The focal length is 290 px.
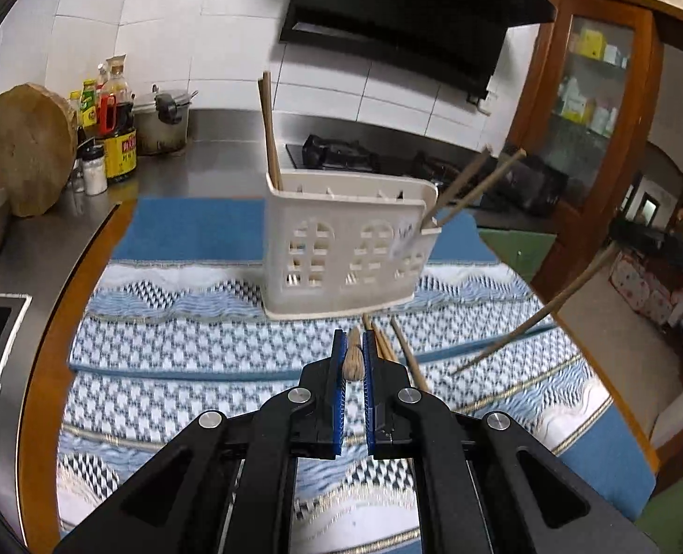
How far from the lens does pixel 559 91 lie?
35.18 inches

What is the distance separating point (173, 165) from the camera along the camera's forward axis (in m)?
0.646

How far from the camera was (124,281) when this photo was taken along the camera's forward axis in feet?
0.940

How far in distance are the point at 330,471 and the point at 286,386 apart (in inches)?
3.47

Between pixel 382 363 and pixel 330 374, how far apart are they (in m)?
0.019

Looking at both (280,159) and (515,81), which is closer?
(280,159)

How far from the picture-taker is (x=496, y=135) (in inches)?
47.50

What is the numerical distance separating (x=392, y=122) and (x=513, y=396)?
43.46 inches

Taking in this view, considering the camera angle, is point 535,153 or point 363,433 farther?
point 535,153

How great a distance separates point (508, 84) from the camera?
1021mm

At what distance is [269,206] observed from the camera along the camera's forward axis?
0.235 m

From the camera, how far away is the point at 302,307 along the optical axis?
1.007ft

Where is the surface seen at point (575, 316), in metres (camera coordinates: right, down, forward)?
(1.466, 0.269, 1.365)

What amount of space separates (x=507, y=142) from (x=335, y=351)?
1.613m

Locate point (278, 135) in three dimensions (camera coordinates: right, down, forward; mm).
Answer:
(-234, -512, 950)

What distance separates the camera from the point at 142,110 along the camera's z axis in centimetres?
56.0

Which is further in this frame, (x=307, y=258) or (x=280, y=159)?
(x=280, y=159)

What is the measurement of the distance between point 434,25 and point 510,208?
783mm

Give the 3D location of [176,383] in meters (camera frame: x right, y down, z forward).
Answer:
(-0.149, 0.097, 0.217)

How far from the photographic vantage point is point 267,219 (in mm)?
248

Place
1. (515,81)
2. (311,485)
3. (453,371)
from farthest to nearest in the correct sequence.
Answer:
(515,81)
(453,371)
(311,485)

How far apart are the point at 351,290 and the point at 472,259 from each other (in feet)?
0.979

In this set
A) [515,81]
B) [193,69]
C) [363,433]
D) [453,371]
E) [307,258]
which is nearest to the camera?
[363,433]
